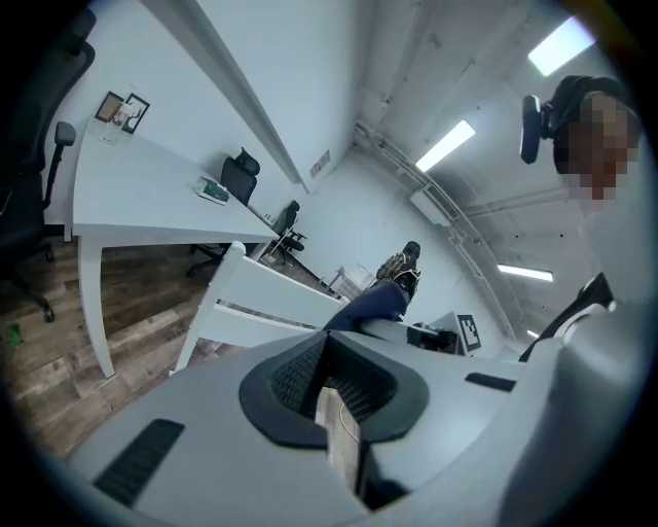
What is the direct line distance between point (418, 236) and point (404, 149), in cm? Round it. 182
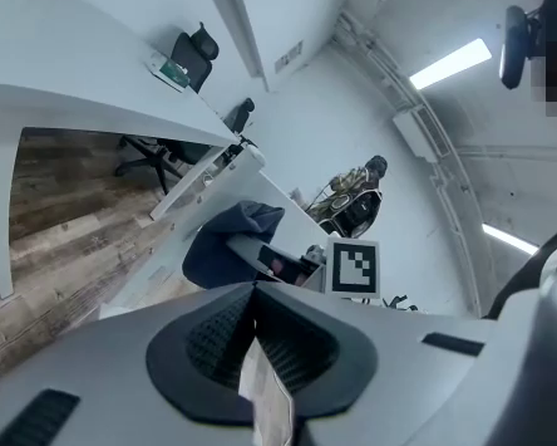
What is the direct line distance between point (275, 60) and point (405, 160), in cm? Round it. 277
